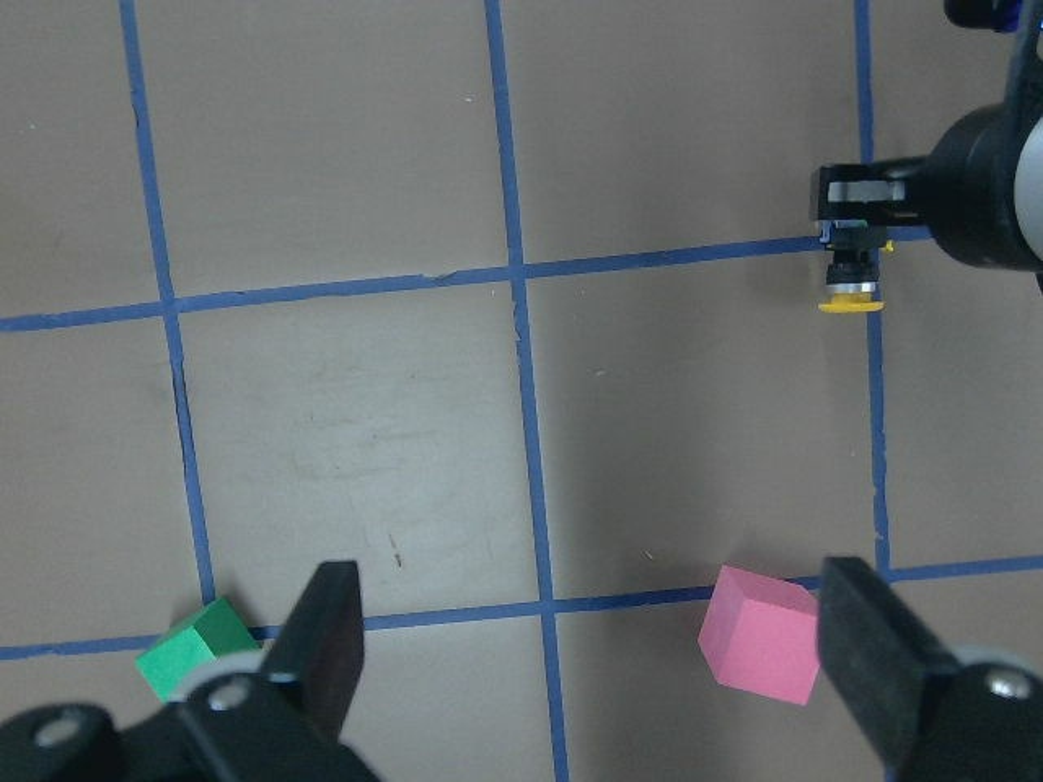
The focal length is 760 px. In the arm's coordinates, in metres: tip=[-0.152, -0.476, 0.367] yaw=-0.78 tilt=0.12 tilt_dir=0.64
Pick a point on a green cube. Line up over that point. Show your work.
Green cube: pixel (212, 634)
Going straight down, the gripper lands at: (555, 396)
Error right in the image ~ -0.230 m
Error up in the image ~ -0.151 m
Image right, in the arm's axes = (cos(yaw), sin(yaw)) = (cos(-0.78), sin(-0.78)) = (0.711, -0.703)
Image up, in the arm's axes = (-sin(yaw), cos(yaw)) = (0.703, 0.711)
Move = error right * image right + error up * image up = -0.230 * (0.711, -0.703) + (-0.151) * (0.703, 0.711) = (-0.270, 0.054) m
Target = tip + move = (-0.152, -0.476) + (-0.270, 0.054) = (-0.422, -0.422) m
Distance to move = sqrt((-0.270)**2 + 0.054**2) = 0.275 m
Already lined up (within 0.02 m)? 0.275 >= 0.02, so no
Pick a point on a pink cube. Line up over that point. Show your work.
Pink cube: pixel (758, 626)
Going straight down, the gripper lands at: (555, 396)
Error right in the image ~ 0.122 m
Error up in the image ~ -0.137 m
Image right, in the arm's axes = (cos(yaw), sin(yaw)) = (cos(-0.78), sin(-0.78)) = (0.711, -0.703)
Image up, in the arm's axes = (-sin(yaw), cos(yaw)) = (0.703, 0.711)
Move = error right * image right + error up * image up = 0.122 * (0.711, -0.703) + (-0.137) * (0.703, 0.711) = (-0.010, -0.183) m
Target = tip + move = (-0.152, -0.476) + (-0.010, -0.183) = (-0.162, -0.659) m
Distance to move = sqrt((-0.010)**2 + (-0.183)**2) = 0.183 m
Already lined up (within 0.02 m)? 0.183 >= 0.02, so no
